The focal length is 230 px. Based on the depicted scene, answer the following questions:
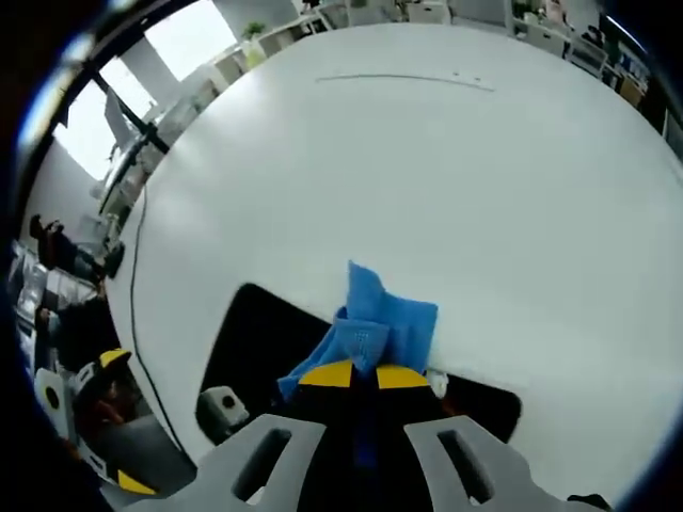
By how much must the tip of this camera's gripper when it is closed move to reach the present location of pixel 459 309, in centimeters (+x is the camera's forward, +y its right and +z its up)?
(0.5, 5.8, 2.4)

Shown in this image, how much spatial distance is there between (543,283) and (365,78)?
0.364 meters

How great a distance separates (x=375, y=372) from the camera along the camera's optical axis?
9.9 cm

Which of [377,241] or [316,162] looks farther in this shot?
[316,162]

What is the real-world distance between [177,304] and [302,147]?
232 mm

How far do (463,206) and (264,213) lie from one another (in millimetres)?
179

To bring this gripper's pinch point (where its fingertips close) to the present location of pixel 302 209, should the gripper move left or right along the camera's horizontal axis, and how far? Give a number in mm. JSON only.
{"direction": "left", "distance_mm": 56}

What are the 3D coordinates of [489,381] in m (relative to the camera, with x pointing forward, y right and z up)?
(0.110, 0.087, -0.077)

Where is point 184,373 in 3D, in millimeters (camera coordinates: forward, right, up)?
(165, -178, -119)

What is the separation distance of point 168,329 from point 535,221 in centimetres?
38.7

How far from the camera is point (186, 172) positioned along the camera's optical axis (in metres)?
0.309

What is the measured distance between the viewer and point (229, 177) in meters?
0.248

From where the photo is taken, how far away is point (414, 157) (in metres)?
0.186

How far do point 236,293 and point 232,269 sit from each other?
2.9cm

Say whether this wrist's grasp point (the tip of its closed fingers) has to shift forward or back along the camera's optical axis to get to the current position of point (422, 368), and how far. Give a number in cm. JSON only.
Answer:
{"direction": "back", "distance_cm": 2.0}

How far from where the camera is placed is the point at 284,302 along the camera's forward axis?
0.524 ft

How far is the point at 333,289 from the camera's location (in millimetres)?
159

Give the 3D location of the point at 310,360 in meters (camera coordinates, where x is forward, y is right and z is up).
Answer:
(0.121, -0.025, -0.058)

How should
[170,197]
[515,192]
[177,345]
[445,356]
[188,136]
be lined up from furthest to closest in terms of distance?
[188,136]
[170,197]
[177,345]
[515,192]
[445,356]

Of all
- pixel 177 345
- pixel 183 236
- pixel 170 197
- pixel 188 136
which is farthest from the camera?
pixel 188 136

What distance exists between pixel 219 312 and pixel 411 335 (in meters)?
0.168

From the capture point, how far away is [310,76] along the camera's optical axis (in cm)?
32.8

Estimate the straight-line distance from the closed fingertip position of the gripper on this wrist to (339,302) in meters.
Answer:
0.043

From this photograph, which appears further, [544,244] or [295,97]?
[295,97]

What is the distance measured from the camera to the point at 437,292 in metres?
0.141

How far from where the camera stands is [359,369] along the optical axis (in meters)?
0.099

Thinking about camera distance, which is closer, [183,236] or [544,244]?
[544,244]
